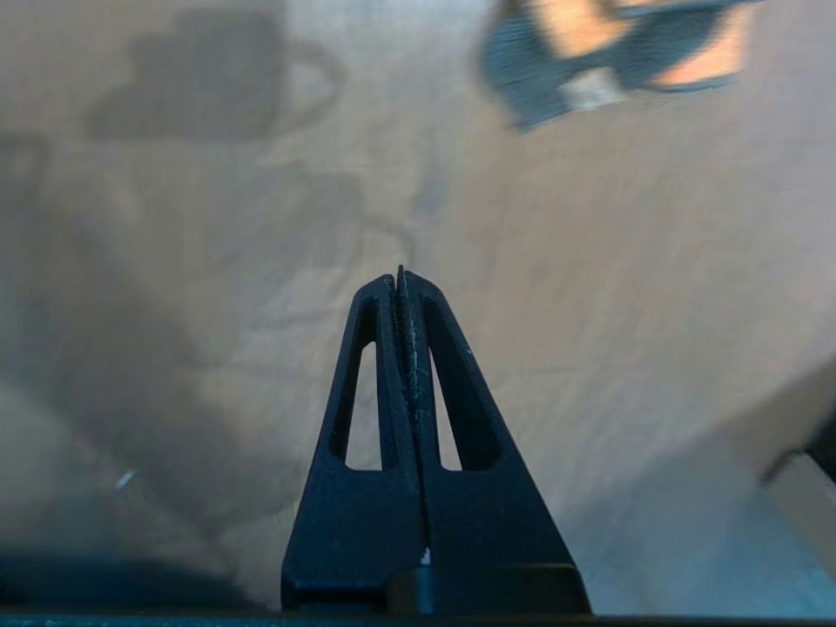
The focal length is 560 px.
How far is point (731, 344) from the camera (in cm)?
41.1
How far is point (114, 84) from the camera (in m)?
0.268
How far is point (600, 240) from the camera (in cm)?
34.6
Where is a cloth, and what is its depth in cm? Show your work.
Position in the image: (611, 52)
Edges: (480, 65), (741, 65)
Apparent span = 741 - 480 = 261 px
Real span ≈ 13.7 cm
Distance = focal length × real span / apparent span = 560 × 13.7 / 261 = 29.4 cm
